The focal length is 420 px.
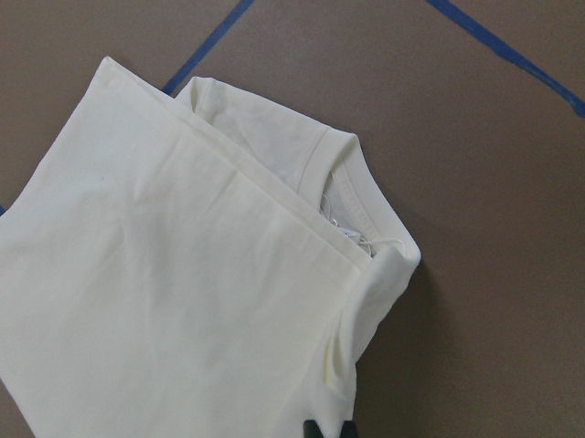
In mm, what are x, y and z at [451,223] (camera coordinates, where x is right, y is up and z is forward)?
(112, -4, 302)

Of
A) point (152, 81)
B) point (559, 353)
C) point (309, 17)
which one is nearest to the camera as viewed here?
point (559, 353)

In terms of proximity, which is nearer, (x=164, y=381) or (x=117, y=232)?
(x=164, y=381)

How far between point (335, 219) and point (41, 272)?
0.271 meters

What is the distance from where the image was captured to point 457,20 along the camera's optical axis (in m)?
0.317

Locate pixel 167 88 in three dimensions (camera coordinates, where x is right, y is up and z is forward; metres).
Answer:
(-0.112, 0.115, 0.376)

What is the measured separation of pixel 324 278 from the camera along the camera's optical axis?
31.6 cm

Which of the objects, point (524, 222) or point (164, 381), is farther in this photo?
point (164, 381)

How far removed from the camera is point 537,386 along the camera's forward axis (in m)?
0.275

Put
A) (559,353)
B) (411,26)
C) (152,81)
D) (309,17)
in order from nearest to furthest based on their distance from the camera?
(559,353)
(411,26)
(309,17)
(152,81)

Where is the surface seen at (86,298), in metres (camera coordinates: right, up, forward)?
(-0.178, -0.070, 0.364)

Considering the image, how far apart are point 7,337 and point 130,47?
0.288 metres

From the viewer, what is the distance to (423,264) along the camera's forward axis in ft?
0.993

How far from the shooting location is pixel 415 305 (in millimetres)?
300

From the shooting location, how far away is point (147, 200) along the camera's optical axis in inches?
14.17

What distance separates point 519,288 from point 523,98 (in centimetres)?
13.5

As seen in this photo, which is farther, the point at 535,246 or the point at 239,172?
the point at 239,172

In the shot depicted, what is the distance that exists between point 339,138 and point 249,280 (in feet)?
0.431

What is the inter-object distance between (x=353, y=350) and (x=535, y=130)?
8.22 inches

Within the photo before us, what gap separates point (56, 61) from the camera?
411 millimetres

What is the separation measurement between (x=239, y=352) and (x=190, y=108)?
207 millimetres

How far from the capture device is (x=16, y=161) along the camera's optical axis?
408 mm

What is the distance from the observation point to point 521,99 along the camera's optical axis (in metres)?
0.300
